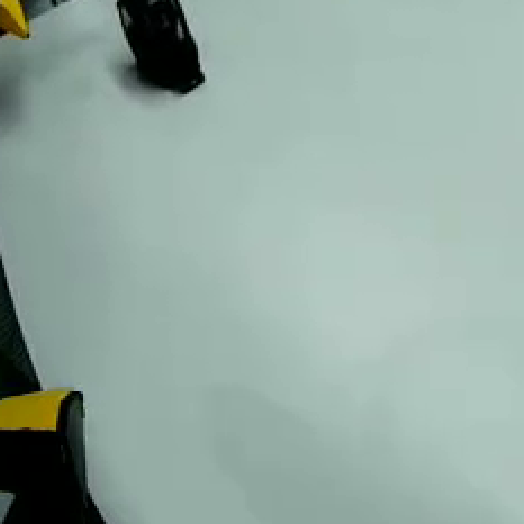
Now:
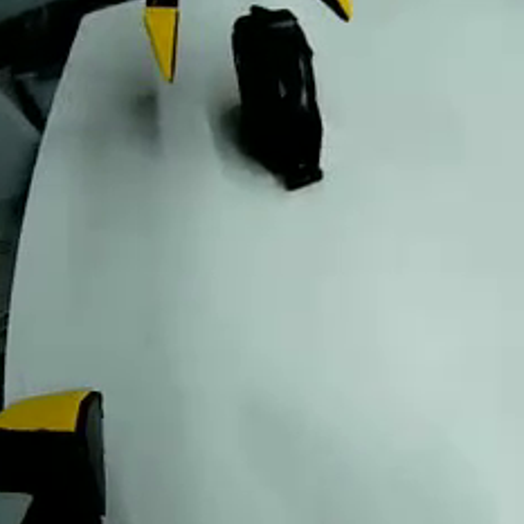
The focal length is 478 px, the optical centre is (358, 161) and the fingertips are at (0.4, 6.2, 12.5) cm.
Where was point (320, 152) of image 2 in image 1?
[200, 62]
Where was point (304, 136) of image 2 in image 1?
[185, 58]
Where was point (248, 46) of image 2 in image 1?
[130, 3]
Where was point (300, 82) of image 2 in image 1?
[174, 15]
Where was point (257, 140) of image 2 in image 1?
[150, 69]
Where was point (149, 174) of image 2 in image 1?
[75, 116]
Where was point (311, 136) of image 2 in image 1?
[190, 55]
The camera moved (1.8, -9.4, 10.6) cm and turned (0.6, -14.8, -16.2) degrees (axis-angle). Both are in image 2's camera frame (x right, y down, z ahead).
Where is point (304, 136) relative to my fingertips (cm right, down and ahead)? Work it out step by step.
Same point in image 1: (185, 58)
Lens distortion: too large to triangulate
Estimated depth ≈ 29.8 cm
Right of the camera = (x − centre x) × depth / focal length = (304 − 358) × 29.8 / 478 = -3.4 cm
Down from the camera = (y − centre y) × depth / focal length = (136 − 161) × 29.8 / 478 = -1.6 cm
From the fingertips = (right, down, depth) − fingertips = (-3.4, -1.6, 29.8) − (0.4, 6.2, 12.5) = (-3.8, -7.8, 17.3) cm
Between the fingers? no
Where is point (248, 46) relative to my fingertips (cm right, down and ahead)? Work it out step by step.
Same point in image 1: (130, 3)
Lens distortion: too large to triangulate
Estimated depth ≈ 29.1 cm
Right of the camera ≈ -6.9 cm
Down from the camera ≈ -7.3 cm
From the fingertips = (right, down, depth) − fingertips = (-6.9, -7.3, 29.1) − (0.4, 6.2, 12.5) = (-7.3, -13.5, 16.6) cm
Between the fingers? no
